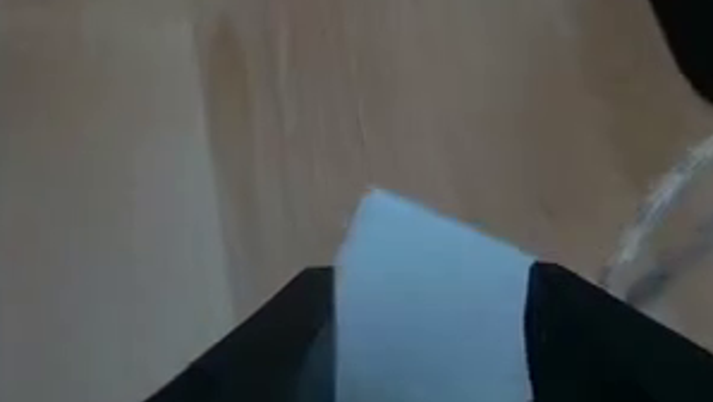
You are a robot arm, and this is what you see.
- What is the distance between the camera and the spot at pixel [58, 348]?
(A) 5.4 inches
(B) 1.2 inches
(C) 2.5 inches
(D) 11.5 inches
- (A) 5.4 inches
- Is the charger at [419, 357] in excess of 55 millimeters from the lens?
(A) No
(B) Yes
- (B) Yes
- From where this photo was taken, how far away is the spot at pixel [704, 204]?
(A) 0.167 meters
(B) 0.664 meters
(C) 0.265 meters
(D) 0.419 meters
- (A) 0.167 meters
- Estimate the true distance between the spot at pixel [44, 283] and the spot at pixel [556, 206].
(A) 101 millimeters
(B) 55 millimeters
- (A) 101 millimeters
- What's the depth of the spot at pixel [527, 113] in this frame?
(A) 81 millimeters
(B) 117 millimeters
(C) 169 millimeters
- (C) 169 millimeters
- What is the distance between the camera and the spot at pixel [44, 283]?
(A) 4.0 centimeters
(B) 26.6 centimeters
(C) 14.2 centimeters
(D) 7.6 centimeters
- (C) 14.2 centimeters
